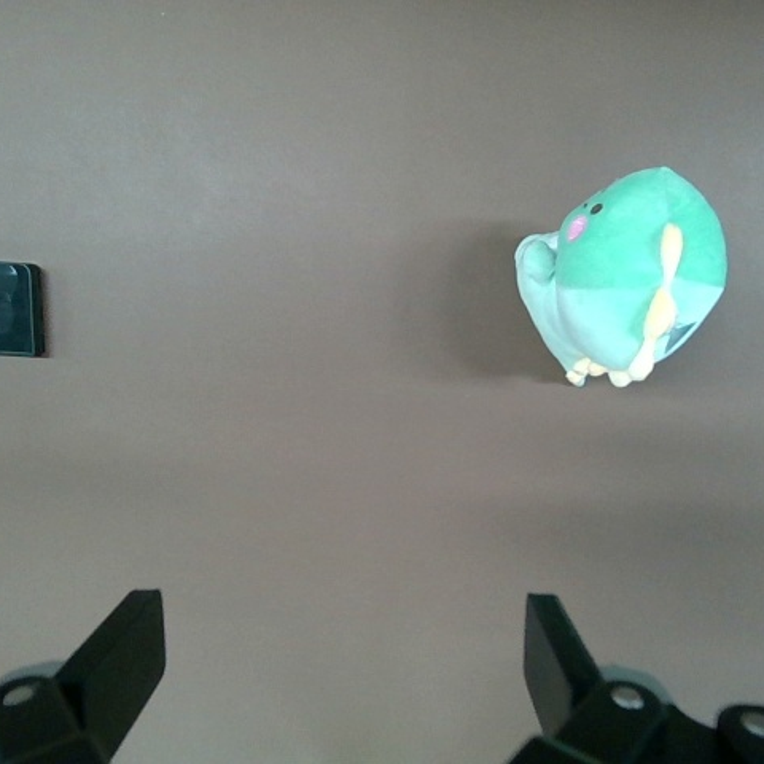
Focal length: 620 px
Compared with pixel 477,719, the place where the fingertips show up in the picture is higher.
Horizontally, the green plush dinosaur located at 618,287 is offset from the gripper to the right.
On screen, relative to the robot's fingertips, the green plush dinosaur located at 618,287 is higher.
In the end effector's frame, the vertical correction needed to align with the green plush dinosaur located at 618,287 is 3.7 inches up.
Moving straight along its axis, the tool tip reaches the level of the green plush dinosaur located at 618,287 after 8.4 inches.
